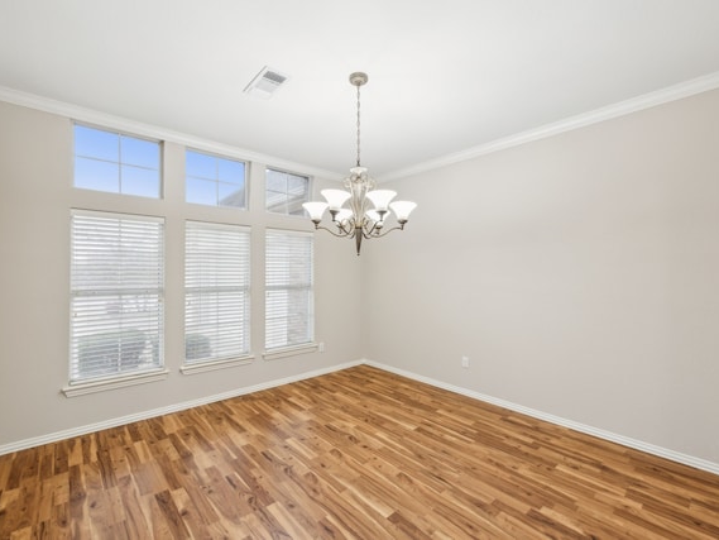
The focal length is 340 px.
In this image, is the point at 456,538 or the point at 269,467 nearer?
the point at 456,538

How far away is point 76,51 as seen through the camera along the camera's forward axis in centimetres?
223

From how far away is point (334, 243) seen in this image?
497cm

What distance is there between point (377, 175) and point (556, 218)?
259 centimetres

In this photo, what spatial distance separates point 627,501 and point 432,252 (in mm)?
2914

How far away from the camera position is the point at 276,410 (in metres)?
3.57

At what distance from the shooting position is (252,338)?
13.6ft

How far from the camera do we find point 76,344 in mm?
3021

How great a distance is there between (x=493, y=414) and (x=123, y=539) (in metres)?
3.12

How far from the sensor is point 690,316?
2.59m

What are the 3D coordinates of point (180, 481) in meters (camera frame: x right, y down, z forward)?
(-1.24, 1.46, 2.36)

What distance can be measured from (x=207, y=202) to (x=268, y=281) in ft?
3.79

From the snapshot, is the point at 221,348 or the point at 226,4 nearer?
the point at 226,4

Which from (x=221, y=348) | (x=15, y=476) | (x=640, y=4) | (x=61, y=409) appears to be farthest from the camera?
(x=221, y=348)

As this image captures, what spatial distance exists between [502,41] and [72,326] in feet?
13.1

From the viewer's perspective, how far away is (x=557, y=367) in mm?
3285

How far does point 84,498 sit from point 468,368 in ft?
11.7

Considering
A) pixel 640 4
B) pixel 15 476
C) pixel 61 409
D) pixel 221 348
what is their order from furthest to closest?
pixel 221 348 > pixel 61 409 > pixel 15 476 > pixel 640 4

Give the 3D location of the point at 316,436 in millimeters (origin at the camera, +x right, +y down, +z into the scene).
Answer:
(-379, 1467, 2999)

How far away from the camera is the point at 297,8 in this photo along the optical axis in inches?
73.1

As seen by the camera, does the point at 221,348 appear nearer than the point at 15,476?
No

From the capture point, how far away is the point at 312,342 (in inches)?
186

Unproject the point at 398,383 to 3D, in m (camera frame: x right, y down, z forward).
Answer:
(0.51, 1.47, 4.42)
